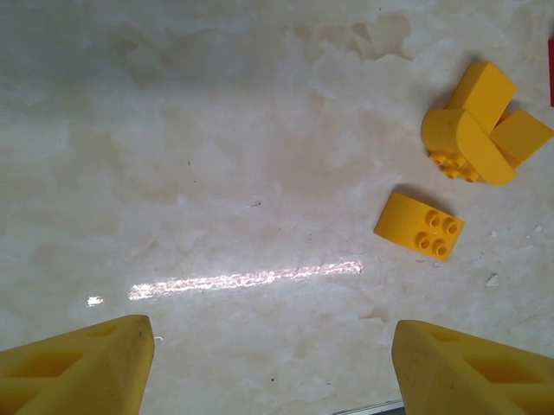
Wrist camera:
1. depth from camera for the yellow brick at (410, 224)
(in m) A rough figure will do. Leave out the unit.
0.22
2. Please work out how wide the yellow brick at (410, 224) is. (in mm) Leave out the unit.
31
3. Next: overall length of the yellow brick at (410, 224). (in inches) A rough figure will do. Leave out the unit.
2
